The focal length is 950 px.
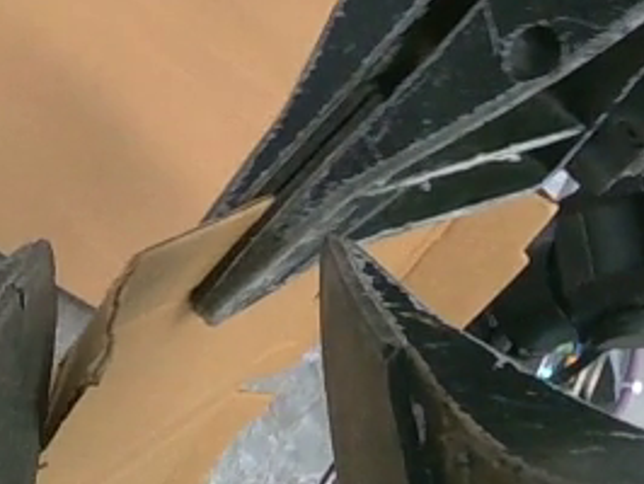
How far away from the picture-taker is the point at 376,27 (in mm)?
155

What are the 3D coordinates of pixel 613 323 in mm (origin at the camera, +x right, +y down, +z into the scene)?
(155, 42, 543)

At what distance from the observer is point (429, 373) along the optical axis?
9.5cm

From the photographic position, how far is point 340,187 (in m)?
0.164

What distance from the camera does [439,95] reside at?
0.501ft

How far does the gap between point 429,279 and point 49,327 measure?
0.573 ft

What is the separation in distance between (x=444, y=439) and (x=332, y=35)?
0.309ft

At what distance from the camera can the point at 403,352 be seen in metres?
0.101

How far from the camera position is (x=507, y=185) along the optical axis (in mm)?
200

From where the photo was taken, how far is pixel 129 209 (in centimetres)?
51.7

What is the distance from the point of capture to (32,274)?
0.127m

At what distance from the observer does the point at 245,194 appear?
0.171 meters

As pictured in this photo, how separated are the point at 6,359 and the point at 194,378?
121mm

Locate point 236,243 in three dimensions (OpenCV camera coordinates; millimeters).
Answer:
(-16, 0, 172)

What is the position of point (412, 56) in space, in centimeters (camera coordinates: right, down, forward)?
(1.5, -3.2, 16.3)
